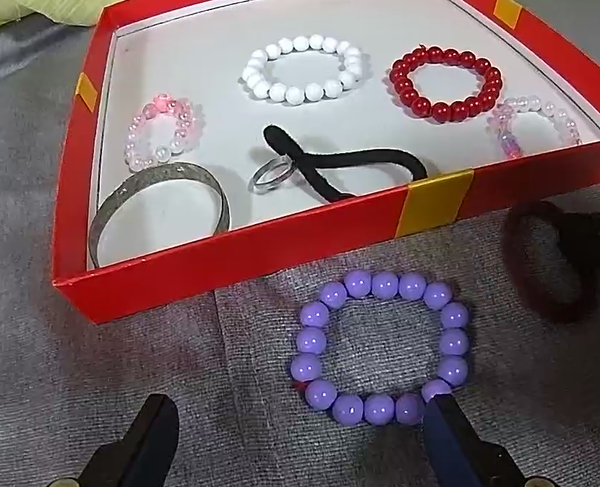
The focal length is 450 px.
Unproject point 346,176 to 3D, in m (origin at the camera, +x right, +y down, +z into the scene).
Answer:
(0.019, -0.028, 0.184)

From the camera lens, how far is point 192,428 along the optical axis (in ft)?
0.43

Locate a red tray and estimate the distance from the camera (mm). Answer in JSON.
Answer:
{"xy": [432, 212], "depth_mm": 156}

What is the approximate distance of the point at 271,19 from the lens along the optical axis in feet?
0.95

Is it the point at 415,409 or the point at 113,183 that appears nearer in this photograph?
the point at 415,409

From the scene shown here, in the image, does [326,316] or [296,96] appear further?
[296,96]

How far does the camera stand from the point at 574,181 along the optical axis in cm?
16.8

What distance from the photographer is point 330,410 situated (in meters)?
0.13

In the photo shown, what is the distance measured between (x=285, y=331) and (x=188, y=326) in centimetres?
3.5

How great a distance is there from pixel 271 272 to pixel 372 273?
3.7 centimetres

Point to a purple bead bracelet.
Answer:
(379, 345)

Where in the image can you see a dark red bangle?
(544,261)

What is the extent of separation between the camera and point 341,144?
19.6cm

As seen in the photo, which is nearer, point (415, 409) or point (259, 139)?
point (415, 409)

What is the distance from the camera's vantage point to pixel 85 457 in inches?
4.91

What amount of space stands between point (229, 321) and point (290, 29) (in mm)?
211

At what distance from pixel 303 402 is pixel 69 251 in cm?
10.4

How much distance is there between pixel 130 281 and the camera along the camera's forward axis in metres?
0.14

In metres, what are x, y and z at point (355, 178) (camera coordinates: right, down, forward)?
(0.023, -0.027, 0.182)

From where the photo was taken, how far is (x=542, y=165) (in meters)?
0.15
